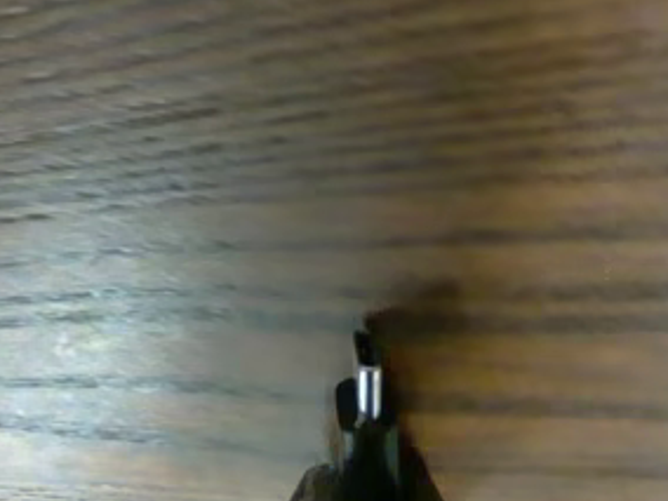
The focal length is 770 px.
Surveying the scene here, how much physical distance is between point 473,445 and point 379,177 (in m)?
0.037

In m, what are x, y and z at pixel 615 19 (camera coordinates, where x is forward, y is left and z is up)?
(0.063, -0.024, 0.020)

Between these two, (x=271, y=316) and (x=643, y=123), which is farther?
(x=271, y=316)

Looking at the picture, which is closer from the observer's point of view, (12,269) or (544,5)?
(544,5)

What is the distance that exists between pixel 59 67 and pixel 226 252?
0.027 m

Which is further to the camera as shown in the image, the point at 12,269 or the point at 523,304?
the point at 12,269

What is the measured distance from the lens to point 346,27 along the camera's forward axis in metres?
0.071

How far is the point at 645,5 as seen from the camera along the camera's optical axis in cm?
6.2

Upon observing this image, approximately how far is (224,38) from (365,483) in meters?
0.052

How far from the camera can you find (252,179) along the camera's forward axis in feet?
0.272

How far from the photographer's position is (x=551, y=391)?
85 mm

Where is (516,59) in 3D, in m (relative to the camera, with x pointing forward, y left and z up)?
(0.067, -0.016, 0.017)

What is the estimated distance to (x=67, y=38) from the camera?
0.081 meters

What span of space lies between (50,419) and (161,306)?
0.106 ft

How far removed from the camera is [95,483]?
120mm

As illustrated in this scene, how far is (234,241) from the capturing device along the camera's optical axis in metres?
0.088

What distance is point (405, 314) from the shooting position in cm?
8.5

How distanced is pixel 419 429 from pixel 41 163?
55 mm

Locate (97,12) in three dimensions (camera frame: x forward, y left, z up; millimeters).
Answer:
(78, 24, 24)

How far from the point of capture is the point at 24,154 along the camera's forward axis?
0.298 feet
